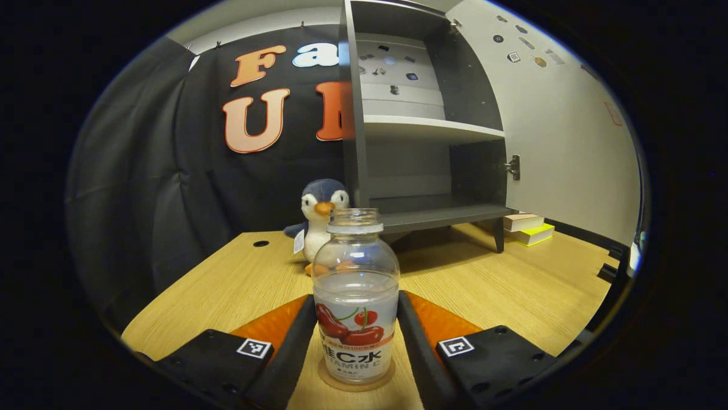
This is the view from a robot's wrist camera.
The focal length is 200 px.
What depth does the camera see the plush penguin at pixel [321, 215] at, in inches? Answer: About 15.0 inches from the camera.
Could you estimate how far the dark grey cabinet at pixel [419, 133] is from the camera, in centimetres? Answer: Around 39.1 centimetres.
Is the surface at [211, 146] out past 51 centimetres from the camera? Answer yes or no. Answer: yes
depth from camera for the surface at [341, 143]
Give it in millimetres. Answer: 742 millimetres or so.
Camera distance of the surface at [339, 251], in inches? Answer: Maybe 4.8 inches.
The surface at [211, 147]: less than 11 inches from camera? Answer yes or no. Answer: no
